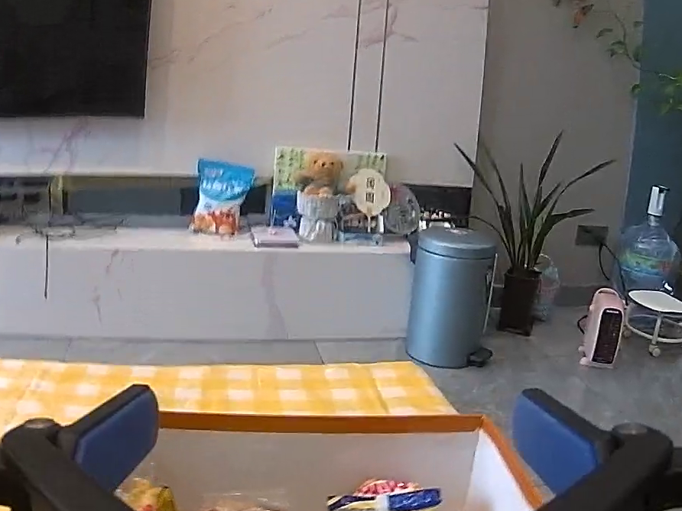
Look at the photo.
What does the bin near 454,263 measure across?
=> 23.4 cm.
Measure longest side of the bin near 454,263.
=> 42.2 cm.
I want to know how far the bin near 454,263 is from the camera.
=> 162.5 cm.
